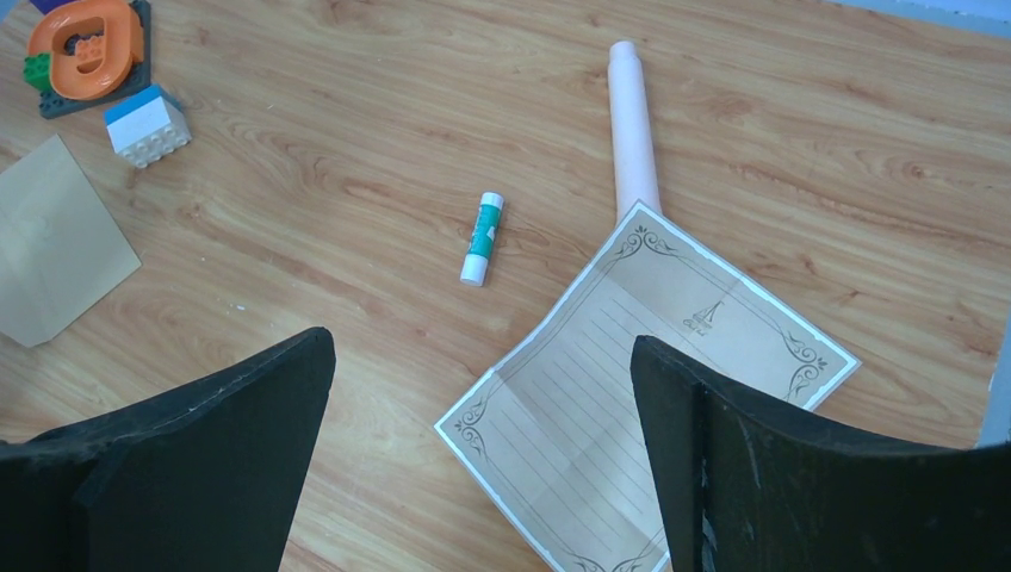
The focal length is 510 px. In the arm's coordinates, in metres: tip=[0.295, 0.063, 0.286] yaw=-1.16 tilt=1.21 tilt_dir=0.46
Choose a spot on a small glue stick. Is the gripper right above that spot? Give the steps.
Small glue stick: pixel (489, 211)
Going straight down, the gripper lands at: (534, 415)
Offset right in the picture ≈ -0.035 m
Offset up in the picture ≈ 0.171 m
Picture right, in the arm's axes = (cos(yaw), sin(yaw)) = (cos(-1.16), sin(-1.16)) = (0.399, -0.917)
Picture up, in the arm's axes = (-sin(yaw), cos(yaw)) = (0.917, 0.399)
Move = offset right · picture right + offset up · picture up = -0.035 · (0.399, -0.917) + 0.171 · (0.917, 0.399) = (0.143, 0.100) m
New position = tip + move = (0.295, 0.063) + (0.143, 0.100) = (0.438, 0.163) m
Length of the move = √(0.143² + 0.100²) = 0.174 m
Lined up (within 0.02 m)? 0.174 ≥ 0.02, so no
